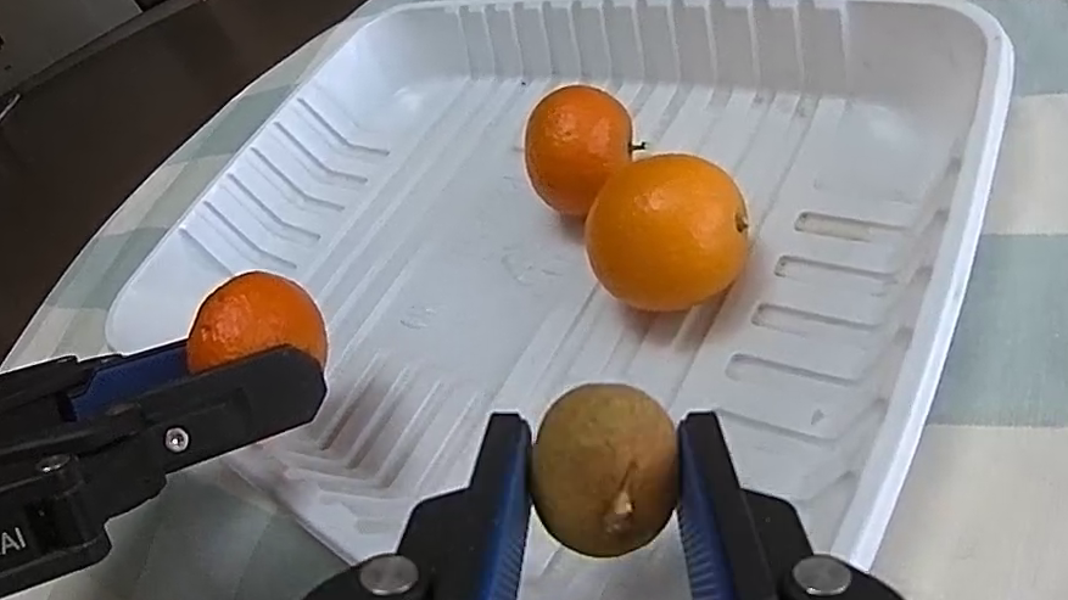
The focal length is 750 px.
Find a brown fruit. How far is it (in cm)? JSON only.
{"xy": [604, 469], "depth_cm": 10.7}
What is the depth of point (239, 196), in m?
0.285
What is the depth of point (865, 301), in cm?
17.2
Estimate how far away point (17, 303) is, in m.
1.711
